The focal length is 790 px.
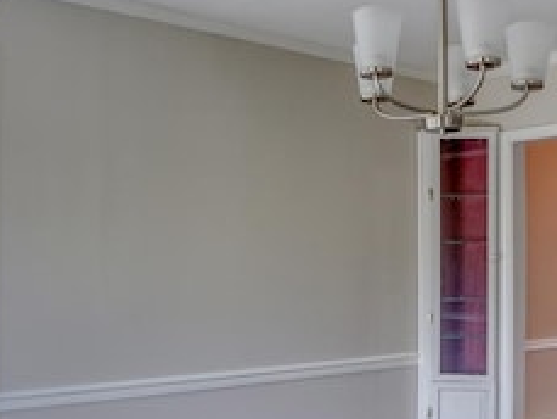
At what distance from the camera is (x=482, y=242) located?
455 centimetres

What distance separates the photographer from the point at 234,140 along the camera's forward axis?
373 cm

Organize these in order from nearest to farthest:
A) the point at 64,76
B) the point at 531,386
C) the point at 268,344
the point at 64,76 → the point at 268,344 → the point at 531,386

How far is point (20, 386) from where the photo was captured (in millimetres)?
2981

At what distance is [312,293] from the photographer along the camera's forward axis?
403cm

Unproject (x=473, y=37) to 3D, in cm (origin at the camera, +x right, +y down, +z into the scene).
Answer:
(49, -44, 213)

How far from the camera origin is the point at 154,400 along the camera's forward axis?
11.1ft

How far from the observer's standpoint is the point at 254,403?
3737 millimetres

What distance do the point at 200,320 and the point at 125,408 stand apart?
1.75 feet

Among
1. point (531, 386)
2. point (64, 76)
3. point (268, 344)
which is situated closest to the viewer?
point (64, 76)

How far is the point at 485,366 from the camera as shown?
4481 millimetres

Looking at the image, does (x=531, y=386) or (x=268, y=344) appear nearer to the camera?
(x=268, y=344)

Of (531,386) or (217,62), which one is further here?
(531,386)

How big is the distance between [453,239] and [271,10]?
1.83 metres

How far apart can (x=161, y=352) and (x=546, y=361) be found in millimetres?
3536

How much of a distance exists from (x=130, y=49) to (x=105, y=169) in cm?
53

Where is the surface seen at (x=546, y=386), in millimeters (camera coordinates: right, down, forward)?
(1942, 1307, 5901)

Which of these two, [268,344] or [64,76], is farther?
[268,344]

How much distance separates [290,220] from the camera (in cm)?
395

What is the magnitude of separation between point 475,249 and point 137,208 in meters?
2.12

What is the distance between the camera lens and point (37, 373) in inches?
119

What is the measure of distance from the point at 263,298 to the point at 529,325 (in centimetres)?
272

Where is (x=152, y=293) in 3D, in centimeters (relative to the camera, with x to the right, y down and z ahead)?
(-56, 37, 338)
